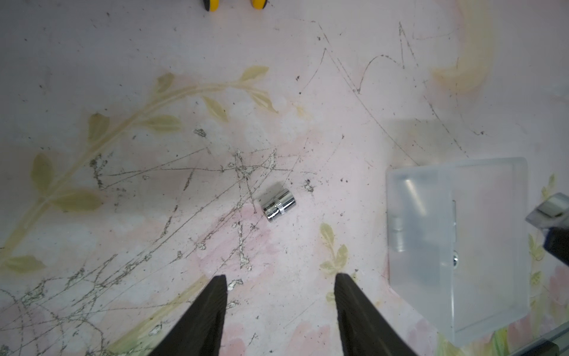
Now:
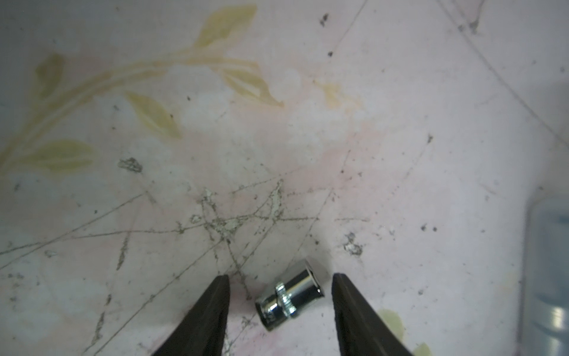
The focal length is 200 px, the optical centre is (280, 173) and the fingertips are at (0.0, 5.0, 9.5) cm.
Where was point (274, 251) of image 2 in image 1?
[270, 186]
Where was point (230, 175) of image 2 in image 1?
[251, 143]
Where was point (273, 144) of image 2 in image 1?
[273, 130]
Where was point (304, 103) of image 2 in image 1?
[288, 113]
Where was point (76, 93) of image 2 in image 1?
[177, 92]
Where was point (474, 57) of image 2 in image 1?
[359, 103]
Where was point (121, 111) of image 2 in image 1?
[199, 105]
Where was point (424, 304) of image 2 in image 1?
[343, 221]
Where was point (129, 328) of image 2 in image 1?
[185, 227]
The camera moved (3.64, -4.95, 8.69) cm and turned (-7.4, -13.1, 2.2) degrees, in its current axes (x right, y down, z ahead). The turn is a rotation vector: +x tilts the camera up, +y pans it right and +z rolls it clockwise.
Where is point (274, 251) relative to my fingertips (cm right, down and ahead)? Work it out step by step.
Same point in image 1: (270, 186)
Lens distortion: small
With the camera's turn undone = (270, 186) rotated by (7.4, 13.1, -2.2) degrees = (316, 160)
Parallax in y = 160 - 251 = -91 px
Pixels from centre = 160 - 173 = -13 px
Depth = (focal length * move down - pixels from centre * move ahead) / parallax = (200 * (-4.95) - (-13) * 8.69) / (-91) = (-990 - (-112.97)) / (-91) = -877.03 / (-91) = 9.6 cm
Right of the camera: about -0.3 cm
Down from the camera: about 3.5 cm
From the fingertips = (right, down, depth) - fingertips = (-0.3, 3.5, 9.6) - (0.0, 5.0, 9.5) = (-0.3, -1.5, 0.1) cm
Would closing now pinch that exact spot? maybe
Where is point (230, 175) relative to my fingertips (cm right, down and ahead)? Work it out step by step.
Same point in image 1: (251, 143)
Lens distortion: small
With the camera's turn undone = (251, 143) rotated by (7.4, 13.1, -2.2) degrees = (295, 116)
Parallax in x = 295 - 230 = 65 px
Pixels from centre = 295 - 280 = 15 px
Depth = (focal length * move right - pixels from centre * move ahead) / parallax = (200 * 3.64 - 15 * 8.69) / 65 = (728 - 130.35) / 65 = 597.65 / 65 = 9.2 cm
Right of the camera = (x - centre x) * depth / focal length = (230 - 280) * 9.2 / 200 = -2.3 cm
Down from the camera = (y - centre y) * depth / focal length = (175 - 173) * 9.2 / 200 = 0.1 cm
From the fingertips = (right, down, depth) - fingertips = (-2.3, 0.1, 9.2) - (0.0, 5.0, 9.5) = (-2.3, -4.9, -0.3) cm
Would closing now pinch that exact spot? no
